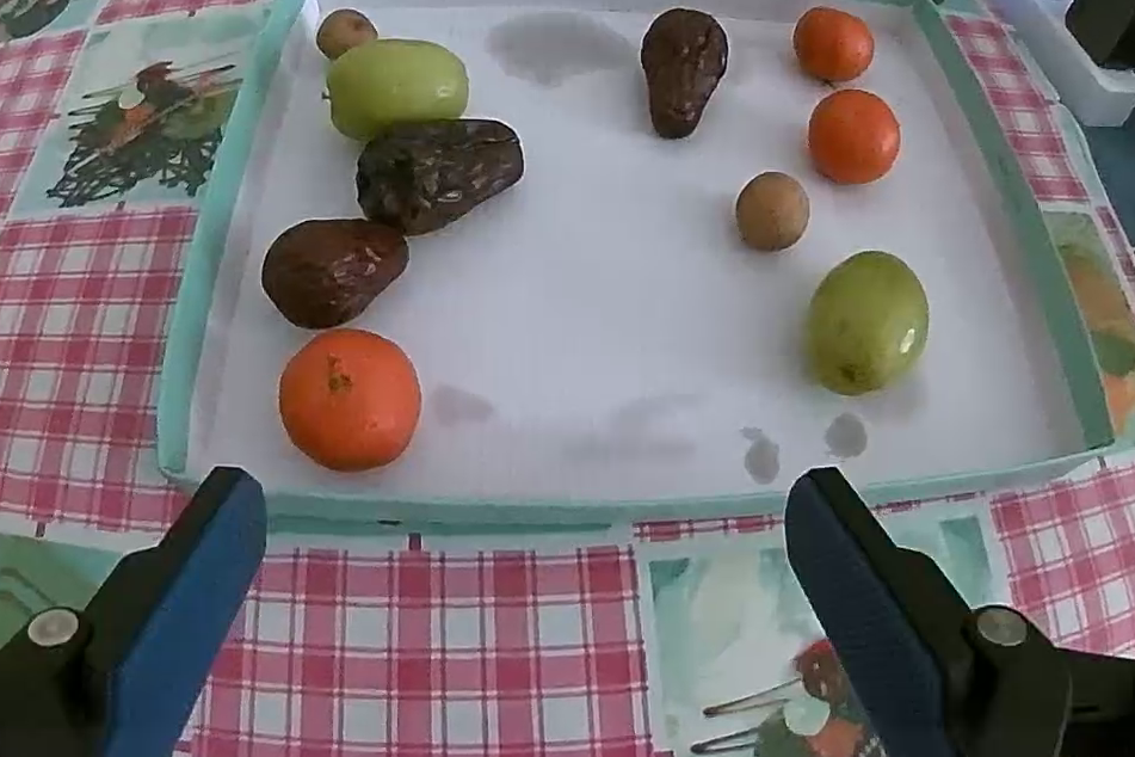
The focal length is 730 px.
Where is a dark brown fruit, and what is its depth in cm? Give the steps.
Location: (420, 172)
Opposite edges: (357, 181), (523, 172)
Apparent size = sqrt((523 - 357)^2 + (181 - 172)^2) = 166 px
Physical size ≈ 5.4 cm
Depth = focal length * physical size / apparent size = 730 * 5.4 / 166 = 23.7 cm
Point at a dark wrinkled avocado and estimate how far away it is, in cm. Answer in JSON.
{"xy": [686, 48], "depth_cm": 25.9}
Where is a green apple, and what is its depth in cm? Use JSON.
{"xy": [865, 333], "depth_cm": 19.1}
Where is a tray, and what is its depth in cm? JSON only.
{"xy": [580, 398], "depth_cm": 21.3}
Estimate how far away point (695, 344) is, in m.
0.222
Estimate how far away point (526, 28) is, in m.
0.301
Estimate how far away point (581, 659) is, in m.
0.172
